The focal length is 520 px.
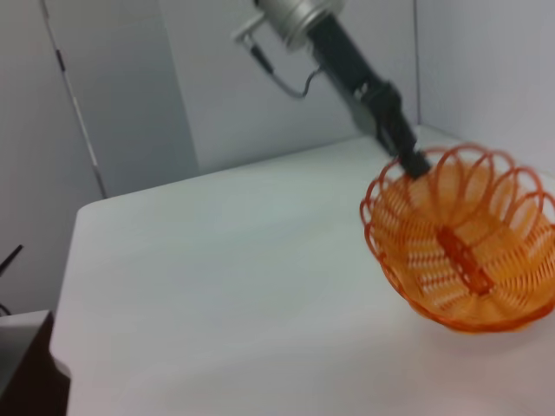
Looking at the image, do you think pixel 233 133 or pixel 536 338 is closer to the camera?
pixel 536 338

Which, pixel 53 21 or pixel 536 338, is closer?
pixel 536 338

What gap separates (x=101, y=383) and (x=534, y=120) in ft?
1.863

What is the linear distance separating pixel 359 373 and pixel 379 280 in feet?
0.415

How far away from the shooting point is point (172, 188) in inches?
33.26

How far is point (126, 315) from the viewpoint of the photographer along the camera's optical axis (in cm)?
51.8

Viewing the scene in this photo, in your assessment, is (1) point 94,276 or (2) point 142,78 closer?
(1) point 94,276

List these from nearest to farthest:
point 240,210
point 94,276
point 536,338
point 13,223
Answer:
point 536,338
point 94,276
point 240,210
point 13,223

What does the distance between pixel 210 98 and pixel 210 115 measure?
0.028m

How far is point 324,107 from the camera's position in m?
0.893

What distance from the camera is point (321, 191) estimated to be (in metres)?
0.726

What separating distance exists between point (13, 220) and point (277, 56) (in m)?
0.650

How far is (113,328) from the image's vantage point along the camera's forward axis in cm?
50.1

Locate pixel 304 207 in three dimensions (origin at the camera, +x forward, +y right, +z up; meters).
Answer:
(0.686, 0.029, 0.002)

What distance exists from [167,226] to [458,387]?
450 mm

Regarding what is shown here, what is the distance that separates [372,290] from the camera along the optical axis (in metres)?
0.485

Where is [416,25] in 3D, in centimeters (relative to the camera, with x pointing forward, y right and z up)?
(86.5, 21.8, 30.0)

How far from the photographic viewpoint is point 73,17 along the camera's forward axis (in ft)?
3.138

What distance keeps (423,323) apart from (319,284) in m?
0.114

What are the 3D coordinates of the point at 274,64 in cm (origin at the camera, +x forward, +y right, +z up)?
(85.3, -1.4, 23.5)

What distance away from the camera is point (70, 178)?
3.513 ft

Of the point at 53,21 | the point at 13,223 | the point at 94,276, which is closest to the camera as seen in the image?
the point at 94,276

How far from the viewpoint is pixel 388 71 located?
888 mm
